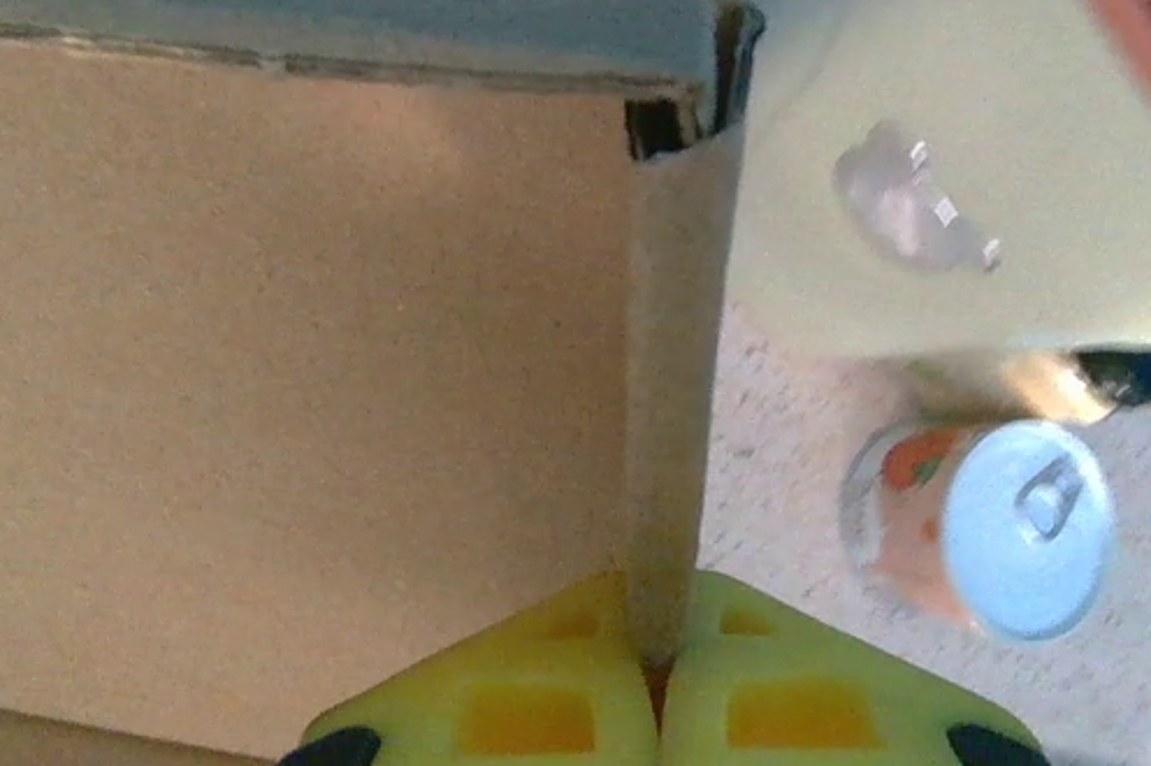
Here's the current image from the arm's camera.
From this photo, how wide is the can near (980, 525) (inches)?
2.6 in
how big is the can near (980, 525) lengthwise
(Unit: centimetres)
9.7 cm
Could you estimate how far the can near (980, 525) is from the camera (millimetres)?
304 mm
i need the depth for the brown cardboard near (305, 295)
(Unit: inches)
4.5 in
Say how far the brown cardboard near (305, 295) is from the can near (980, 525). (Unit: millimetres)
257 mm
